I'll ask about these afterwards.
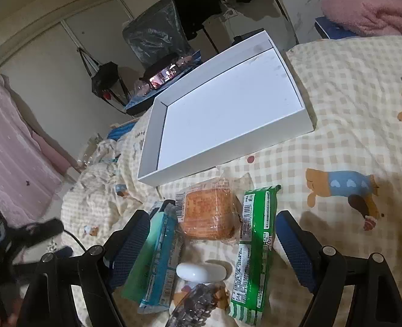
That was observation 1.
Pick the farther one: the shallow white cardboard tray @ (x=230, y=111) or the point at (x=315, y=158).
The shallow white cardboard tray @ (x=230, y=111).
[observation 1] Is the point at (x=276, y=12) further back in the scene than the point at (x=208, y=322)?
Yes.
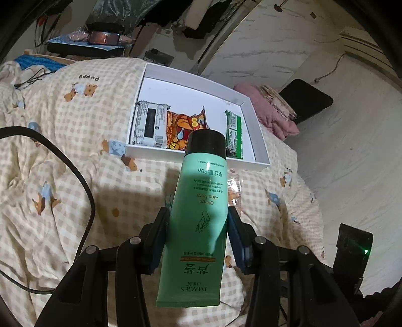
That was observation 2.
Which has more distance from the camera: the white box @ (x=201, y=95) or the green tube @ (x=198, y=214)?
The white box.
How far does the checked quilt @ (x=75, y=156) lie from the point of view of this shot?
19.5 cm.
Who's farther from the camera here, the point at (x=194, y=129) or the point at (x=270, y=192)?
The point at (x=270, y=192).
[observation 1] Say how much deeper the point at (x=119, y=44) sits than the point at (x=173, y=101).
113.1 cm.
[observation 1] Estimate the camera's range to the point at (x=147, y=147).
33.0 cm.
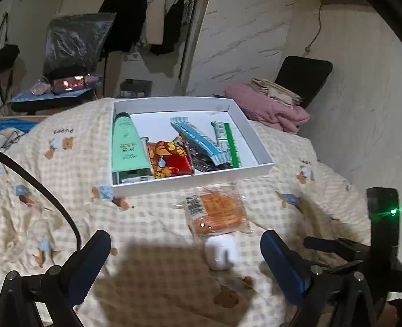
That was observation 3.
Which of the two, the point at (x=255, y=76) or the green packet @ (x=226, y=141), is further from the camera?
The point at (x=255, y=76).
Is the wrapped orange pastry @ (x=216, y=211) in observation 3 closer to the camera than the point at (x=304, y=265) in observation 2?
No.
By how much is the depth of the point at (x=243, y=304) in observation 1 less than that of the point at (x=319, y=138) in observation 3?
67.8 cm.
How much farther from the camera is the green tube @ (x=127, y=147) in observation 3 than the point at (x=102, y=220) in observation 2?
9.0 cm.
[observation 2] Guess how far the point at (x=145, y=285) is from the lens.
12.9 cm.
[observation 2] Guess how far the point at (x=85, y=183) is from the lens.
16.2 cm.
